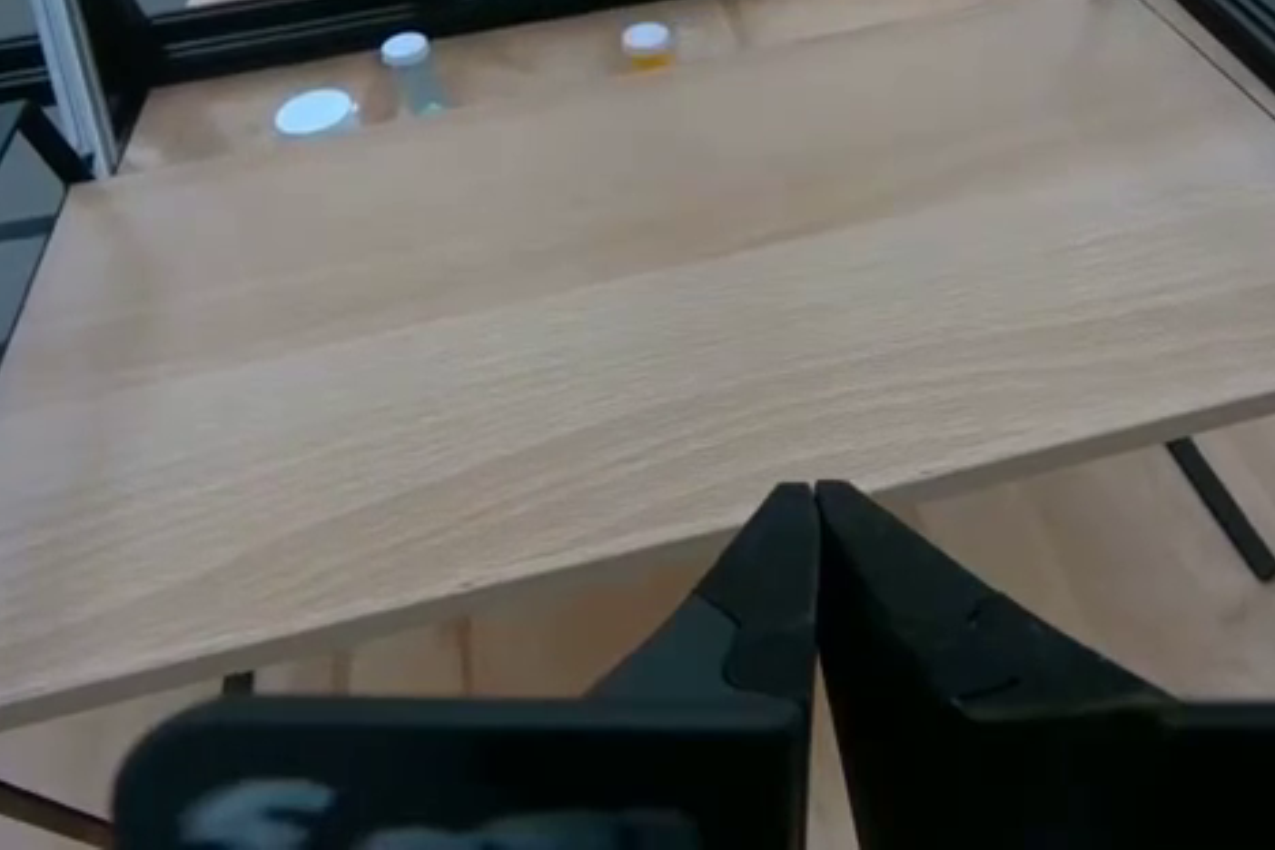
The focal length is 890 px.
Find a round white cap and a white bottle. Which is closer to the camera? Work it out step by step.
Round white cap: pixel (317, 110), depth ~ 43.8 cm
White bottle: pixel (407, 55), depth ~ 51.6 cm
Depths: 43.8 < 51.6
Closer: round white cap
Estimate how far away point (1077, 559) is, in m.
0.345
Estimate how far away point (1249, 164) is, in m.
0.264
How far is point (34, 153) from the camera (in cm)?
30.3
